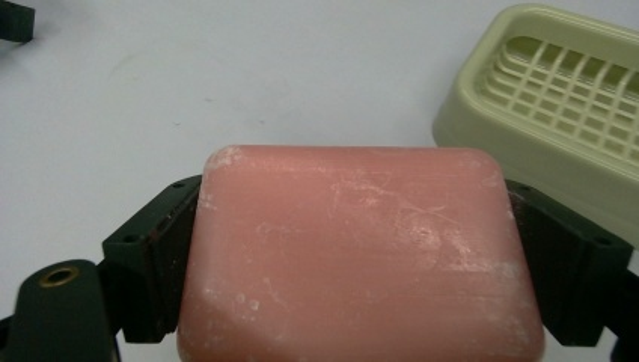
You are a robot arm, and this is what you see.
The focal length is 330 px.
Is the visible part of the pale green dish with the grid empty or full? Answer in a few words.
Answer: It looks empty.
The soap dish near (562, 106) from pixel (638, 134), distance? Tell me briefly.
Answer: Close to 3.0 cm.
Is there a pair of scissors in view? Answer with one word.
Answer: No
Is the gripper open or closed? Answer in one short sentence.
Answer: The gripper is closed around a pink block that looks like a bar of soap.
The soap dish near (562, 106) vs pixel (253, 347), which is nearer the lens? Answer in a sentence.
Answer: Pixel (253, 347) is in front.
